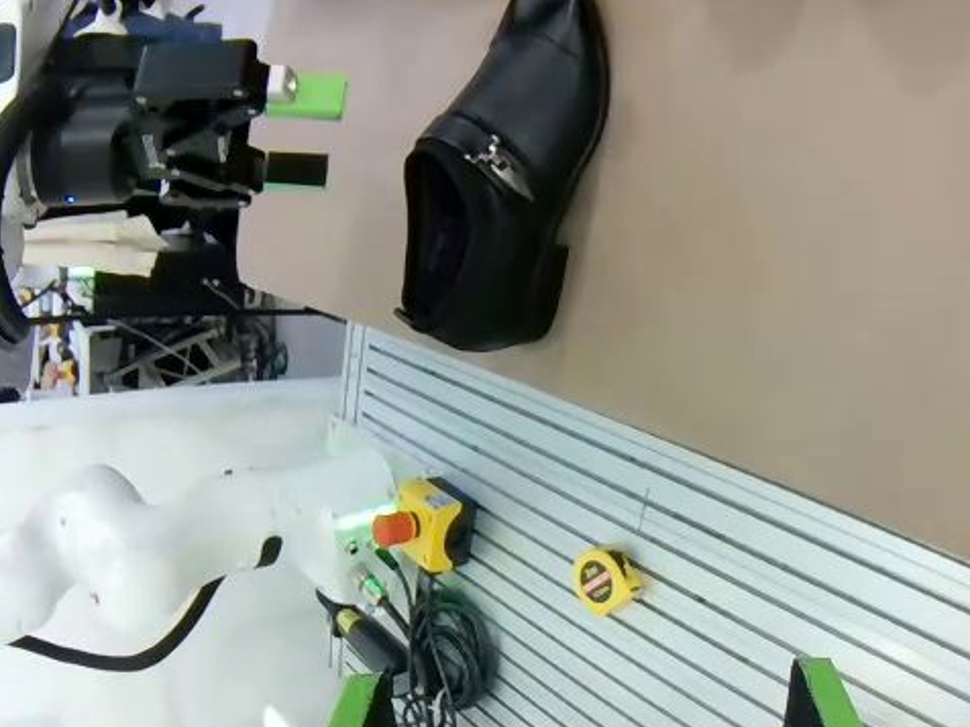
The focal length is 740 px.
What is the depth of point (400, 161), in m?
0.594
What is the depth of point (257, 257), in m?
0.816
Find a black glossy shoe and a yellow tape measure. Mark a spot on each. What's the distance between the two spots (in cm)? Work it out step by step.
Black glossy shoe: pixel (494, 170), depth ≈ 41.7 cm
Yellow tape measure: pixel (608, 583), depth ≈ 65.6 cm
Offset across the image ≈ 29.1 cm
Depth offset = 65.6 − 41.7 = 23.9 cm
Straight-line distance = √(offset across the image² + depth offset²) = √(29.1² + 23.9²) = 37.7 cm
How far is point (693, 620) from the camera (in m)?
0.619
